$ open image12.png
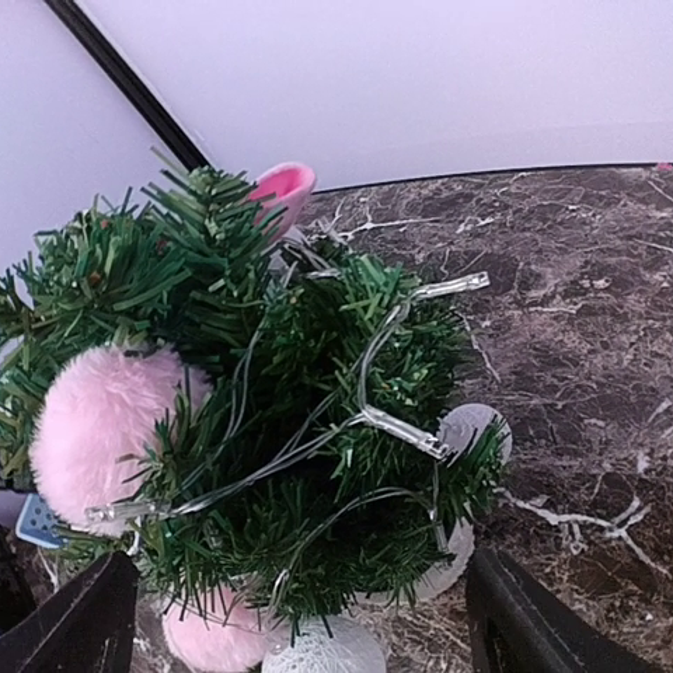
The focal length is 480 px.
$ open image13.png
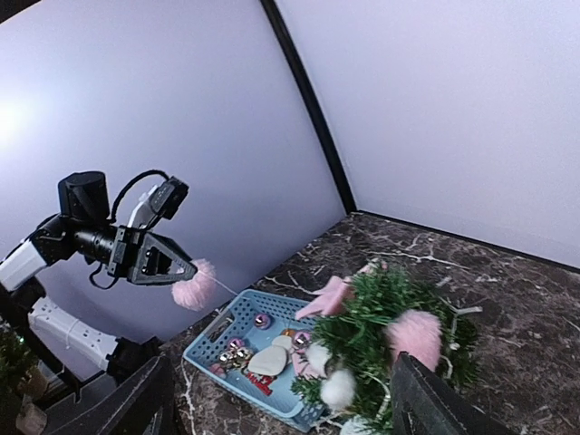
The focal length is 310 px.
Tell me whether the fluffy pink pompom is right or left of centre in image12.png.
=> left
